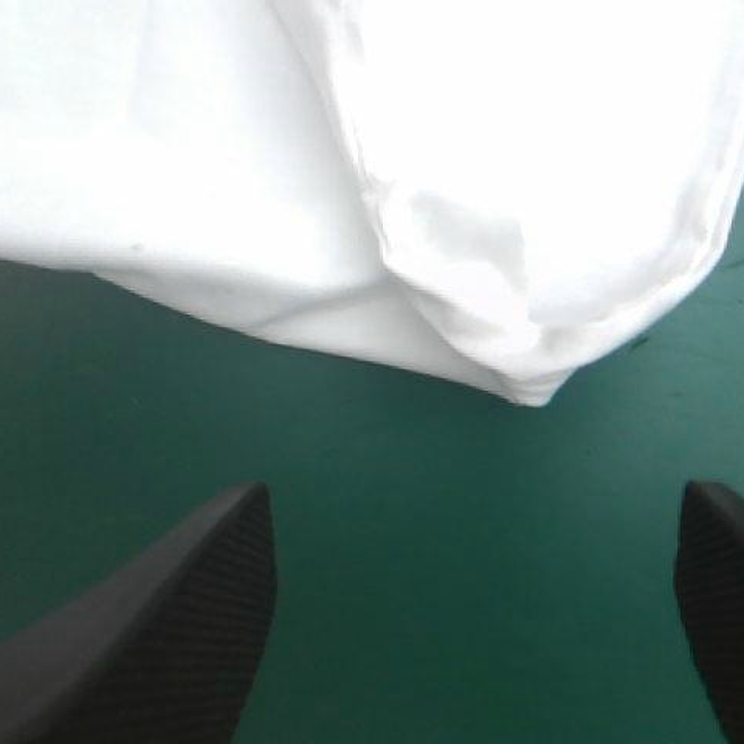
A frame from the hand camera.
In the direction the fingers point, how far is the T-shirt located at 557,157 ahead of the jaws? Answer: Something like 9.7 cm.
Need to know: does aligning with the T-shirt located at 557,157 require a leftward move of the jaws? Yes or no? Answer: No.
